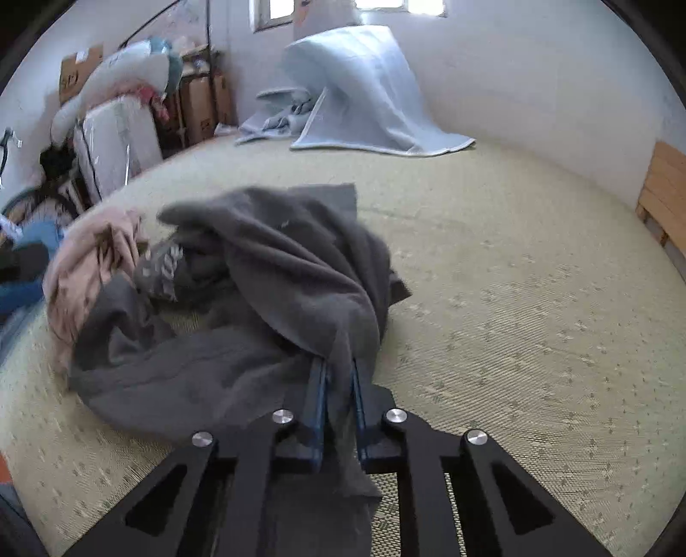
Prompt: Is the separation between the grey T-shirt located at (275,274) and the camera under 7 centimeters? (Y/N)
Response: N

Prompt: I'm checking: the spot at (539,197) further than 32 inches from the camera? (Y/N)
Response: N

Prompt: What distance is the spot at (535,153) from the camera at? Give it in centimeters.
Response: Looks like 75.9 centimeters.

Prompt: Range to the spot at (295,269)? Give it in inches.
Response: I'd say 6.0 inches.

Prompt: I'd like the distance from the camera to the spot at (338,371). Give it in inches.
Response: It's 4.5 inches away.

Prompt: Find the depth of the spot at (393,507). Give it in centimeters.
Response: Approximately 11.7 centimeters.

